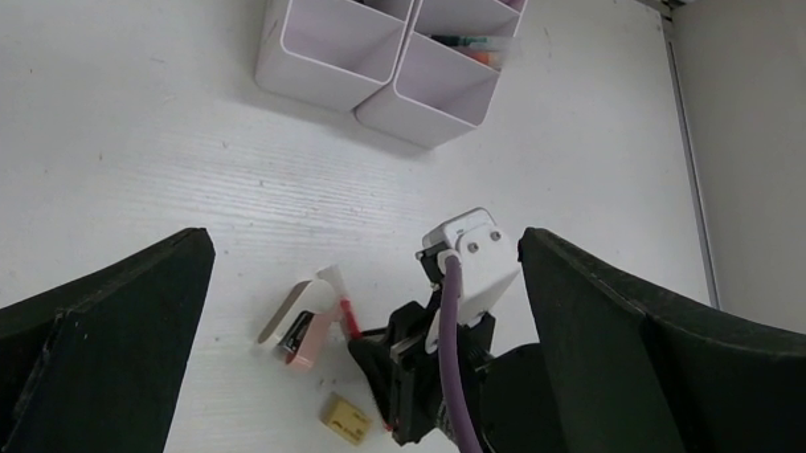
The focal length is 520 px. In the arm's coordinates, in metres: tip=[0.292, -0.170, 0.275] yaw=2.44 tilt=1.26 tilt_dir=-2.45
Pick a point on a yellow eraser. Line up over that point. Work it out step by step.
Yellow eraser: at (343, 419)
Spot straight below the gripper: (195, 309)
Error right in the picture ≈ 0.114 m
Error up in the picture ≈ -0.078 m
Picture right, in the arm's axes = (cos(yaw), sin(yaw)) = (cos(2.44), sin(2.44)) = (-0.764, 0.645)
Picture up, in the arm's axes = (-sin(yaw), cos(yaw)) = (-0.645, -0.764)
Move = error right * picture right + error up * picture up = 0.114 * (-0.764, 0.645) + (-0.078) * (-0.645, -0.764) = (-0.037, 0.133) m
Goal = tip + move = (0.292, -0.170) + (-0.037, 0.133) = (0.255, -0.037) m
Length of the move = sqrt((-0.037)^2 + 0.133^2) = 0.138 m
Lined up to begin with (within 0.02 m)? 0.138 >= 0.02, so no
